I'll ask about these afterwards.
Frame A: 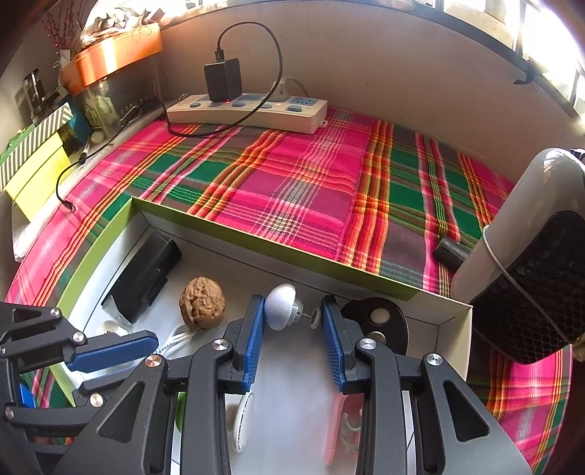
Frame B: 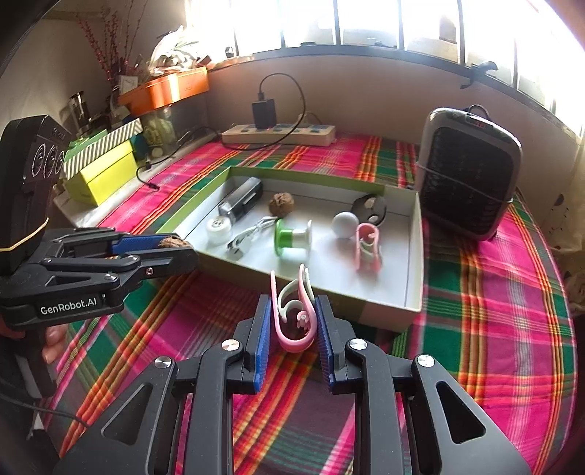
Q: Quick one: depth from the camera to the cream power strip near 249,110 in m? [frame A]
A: 0.251
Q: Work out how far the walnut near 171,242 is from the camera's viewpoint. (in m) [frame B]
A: 0.144
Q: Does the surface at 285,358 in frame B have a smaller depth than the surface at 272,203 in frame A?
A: yes
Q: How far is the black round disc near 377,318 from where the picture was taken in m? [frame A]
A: 0.102
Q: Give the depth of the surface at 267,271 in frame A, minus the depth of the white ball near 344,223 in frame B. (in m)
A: -0.067
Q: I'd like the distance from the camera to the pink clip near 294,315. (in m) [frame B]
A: 0.115
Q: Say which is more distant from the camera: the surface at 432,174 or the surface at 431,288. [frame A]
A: surface at 432,174
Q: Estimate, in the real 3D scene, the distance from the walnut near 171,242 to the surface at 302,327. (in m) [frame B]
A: 0.106
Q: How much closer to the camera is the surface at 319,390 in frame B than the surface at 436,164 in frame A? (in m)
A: 0.106
